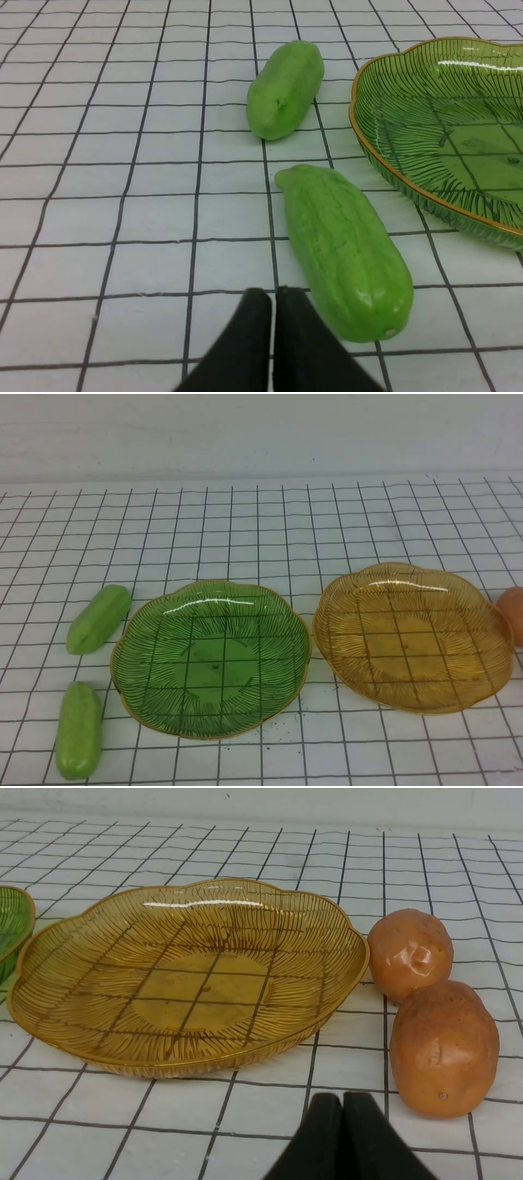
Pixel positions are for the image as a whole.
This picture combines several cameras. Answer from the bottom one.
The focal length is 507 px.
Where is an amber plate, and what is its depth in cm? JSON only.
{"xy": [57, 1040], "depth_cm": 33.2}
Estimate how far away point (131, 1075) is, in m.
0.328
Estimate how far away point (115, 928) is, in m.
0.447
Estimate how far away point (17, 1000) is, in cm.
34.0
